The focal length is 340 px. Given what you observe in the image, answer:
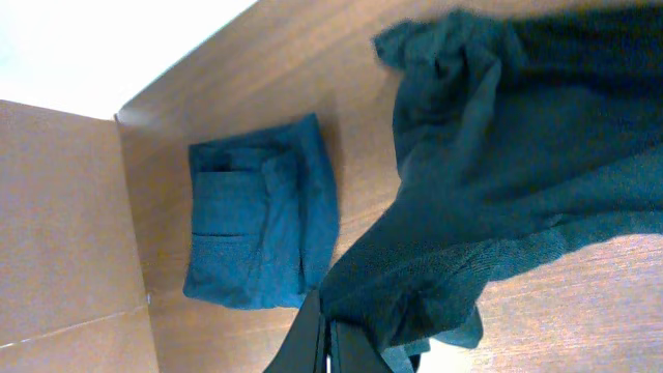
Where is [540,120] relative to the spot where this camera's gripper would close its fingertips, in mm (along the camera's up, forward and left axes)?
(93, 204, -187)

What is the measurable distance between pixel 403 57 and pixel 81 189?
63.4 centimetres

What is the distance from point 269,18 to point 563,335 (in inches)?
22.72

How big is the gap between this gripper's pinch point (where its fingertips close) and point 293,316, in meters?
0.44

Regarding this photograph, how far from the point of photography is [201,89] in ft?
2.02

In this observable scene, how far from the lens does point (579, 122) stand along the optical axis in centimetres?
28.6

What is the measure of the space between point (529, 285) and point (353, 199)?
8.90 inches

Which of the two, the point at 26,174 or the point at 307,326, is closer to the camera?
the point at 307,326

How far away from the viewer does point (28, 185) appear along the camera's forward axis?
22.42 inches

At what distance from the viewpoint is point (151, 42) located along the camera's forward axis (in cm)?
58.4

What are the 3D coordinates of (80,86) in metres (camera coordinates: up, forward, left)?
(0.194, 0.641, 0.487)

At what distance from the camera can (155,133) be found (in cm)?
67.8

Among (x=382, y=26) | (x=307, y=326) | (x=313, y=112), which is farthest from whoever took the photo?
(x=313, y=112)

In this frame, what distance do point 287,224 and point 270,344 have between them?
0.21 metres

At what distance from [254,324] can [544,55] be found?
528 mm

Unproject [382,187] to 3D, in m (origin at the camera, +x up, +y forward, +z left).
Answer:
(0.000, 0.439, -0.065)

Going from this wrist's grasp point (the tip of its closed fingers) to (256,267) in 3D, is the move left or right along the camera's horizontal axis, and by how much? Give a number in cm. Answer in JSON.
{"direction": "left", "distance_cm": 10.7}

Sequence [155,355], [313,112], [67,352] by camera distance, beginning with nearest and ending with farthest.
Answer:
[313,112] < [67,352] < [155,355]

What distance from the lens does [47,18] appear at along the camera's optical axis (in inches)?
18.93

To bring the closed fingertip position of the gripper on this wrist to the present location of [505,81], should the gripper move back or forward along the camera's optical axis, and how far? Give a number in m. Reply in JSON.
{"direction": "forward", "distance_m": 0.243}

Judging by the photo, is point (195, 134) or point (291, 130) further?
point (195, 134)

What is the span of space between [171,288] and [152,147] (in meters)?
0.28

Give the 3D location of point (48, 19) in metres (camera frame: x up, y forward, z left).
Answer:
(0.244, 0.483, 0.413)

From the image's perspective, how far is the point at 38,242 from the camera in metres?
0.56

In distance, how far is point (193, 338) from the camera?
0.61 metres

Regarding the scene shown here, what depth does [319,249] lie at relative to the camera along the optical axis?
0.45 meters

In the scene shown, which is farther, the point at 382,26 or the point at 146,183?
the point at 146,183
